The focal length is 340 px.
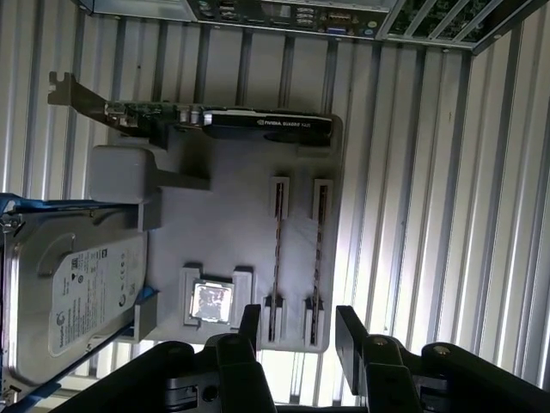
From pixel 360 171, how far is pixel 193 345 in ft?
0.719

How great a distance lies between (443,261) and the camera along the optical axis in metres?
0.308

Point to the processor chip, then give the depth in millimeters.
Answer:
[212,303], 300 millimeters

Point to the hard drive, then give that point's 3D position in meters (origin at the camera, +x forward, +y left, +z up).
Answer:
[70,293], at (0.207, 0.127, -0.051)

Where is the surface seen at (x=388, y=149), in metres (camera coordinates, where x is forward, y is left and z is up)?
(0.304, -0.101, 0.055)

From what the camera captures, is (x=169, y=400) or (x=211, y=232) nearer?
(x=169, y=400)

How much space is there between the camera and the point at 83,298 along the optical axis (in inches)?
8.68

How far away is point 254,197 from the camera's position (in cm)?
30.2

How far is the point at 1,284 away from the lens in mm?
167

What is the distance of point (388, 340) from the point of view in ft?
0.359

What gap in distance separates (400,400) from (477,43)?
11.99 inches

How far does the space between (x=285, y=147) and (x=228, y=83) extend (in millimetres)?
79

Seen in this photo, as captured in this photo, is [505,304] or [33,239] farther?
[505,304]

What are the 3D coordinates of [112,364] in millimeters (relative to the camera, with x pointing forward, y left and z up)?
(323, 157, -148)

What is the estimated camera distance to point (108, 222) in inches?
9.60

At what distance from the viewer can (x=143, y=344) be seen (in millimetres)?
317

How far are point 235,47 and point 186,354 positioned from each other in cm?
27.9

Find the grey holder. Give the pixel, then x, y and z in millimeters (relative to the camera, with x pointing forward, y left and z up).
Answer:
(233, 216), at (304, 38, -6)

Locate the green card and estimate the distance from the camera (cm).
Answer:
(216, 120), 23.3 cm

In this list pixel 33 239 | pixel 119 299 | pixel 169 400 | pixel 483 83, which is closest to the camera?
pixel 169 400

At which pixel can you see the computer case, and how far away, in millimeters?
(301, 13), 262 millimeters

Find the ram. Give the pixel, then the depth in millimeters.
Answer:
(277, 249), 302 millimeters

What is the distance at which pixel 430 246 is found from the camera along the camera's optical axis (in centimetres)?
30.7
